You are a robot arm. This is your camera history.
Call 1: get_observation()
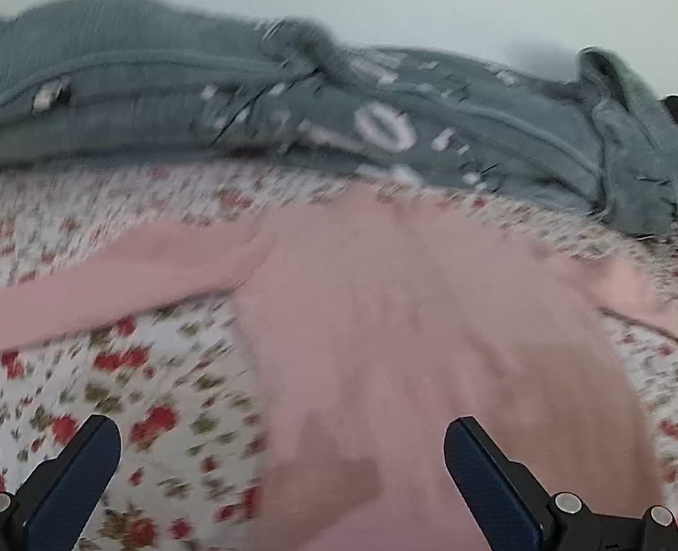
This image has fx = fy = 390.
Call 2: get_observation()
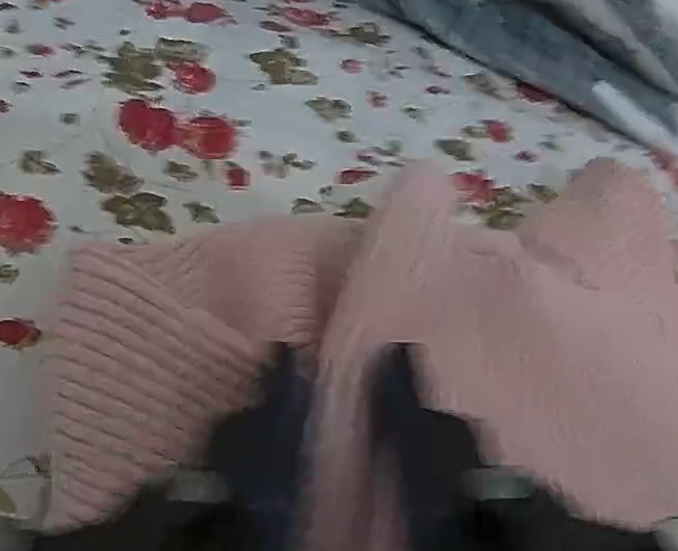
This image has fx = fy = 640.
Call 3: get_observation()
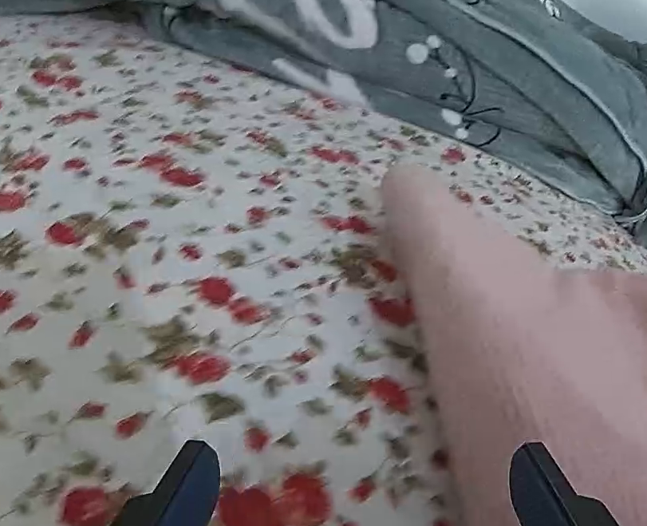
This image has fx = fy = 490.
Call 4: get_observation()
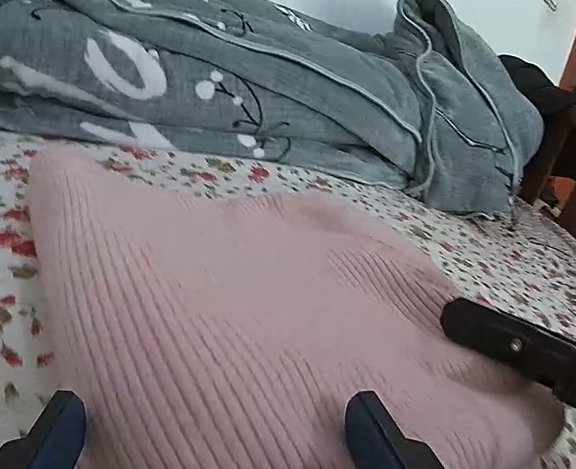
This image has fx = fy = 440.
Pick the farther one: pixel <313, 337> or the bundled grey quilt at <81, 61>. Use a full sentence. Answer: Ranking pixel <313, 337> and the bundled grey quilt at <81, 61> by depth, the farther comes out as the bundled grey quilt at <81, 61>.
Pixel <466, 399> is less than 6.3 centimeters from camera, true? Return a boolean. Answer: False
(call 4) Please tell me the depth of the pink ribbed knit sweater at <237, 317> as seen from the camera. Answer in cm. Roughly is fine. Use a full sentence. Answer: The distance between the lens and the pink ribbed knit sweater at <237, 317> is 14 centimeters.
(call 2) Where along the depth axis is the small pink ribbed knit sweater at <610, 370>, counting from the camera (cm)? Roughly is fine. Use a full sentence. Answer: Along the camera's viewing axis, the small pink ribbed knit sweater at <610, 370> is 16 centimeters out.
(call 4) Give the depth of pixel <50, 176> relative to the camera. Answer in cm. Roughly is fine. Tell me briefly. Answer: Pixel <50, 176> has a depth from the camera of 22 centimeters.
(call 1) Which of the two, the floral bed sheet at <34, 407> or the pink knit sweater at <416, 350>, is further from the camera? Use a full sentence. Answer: Of the floral bed sheet at <34, 407> and the pink knit sweater at <416, 350>, the one sitting further away is the pink knit sweater.
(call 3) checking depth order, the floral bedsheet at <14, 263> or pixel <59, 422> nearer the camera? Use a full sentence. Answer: In the depth comparison of the floral bedsheet at <14, 263> and pixel <59, 422>, the closer one is pixel <59, 422>.
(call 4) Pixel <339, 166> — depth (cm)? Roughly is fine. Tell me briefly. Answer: The camera sees pixel <339, 166> at a depth of 58 centimeters.
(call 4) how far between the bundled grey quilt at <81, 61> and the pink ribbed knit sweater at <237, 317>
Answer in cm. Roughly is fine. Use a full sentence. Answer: The actual distance between the bundled grey quilt at <81, 61> and the pink ribbed knit sweater at <237, 317> is close to 35 centimeters.
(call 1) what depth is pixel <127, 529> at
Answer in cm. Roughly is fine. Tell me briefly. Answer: Measured from the camera, pixel <127, 529> is 16 centimeters away.
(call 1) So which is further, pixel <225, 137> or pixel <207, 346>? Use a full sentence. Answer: Depth comparison of pixel <225, 137> and pixel <207, 346>: the farther is pixel <225, 137>.
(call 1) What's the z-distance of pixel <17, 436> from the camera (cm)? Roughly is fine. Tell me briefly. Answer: Pixel <17, 436> sits 17 centimeters from the camera.
